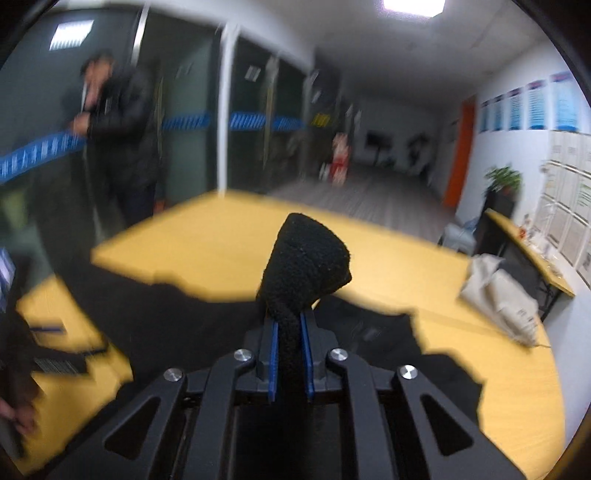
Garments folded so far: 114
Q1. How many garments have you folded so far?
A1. 114 garments

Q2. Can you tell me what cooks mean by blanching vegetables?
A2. Boiling briefly, then cooling quickly

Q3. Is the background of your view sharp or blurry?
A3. Blurry

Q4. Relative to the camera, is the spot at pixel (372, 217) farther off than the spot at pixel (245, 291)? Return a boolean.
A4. True

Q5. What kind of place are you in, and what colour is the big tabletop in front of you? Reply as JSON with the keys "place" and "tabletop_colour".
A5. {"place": "indoor office or lab-like room", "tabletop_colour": "yellow"}

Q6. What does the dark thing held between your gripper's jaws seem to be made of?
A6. Soft black fabric

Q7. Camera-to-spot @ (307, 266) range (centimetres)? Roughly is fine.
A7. The range from the camera to the spot @ (307, 266) is 11 cm.

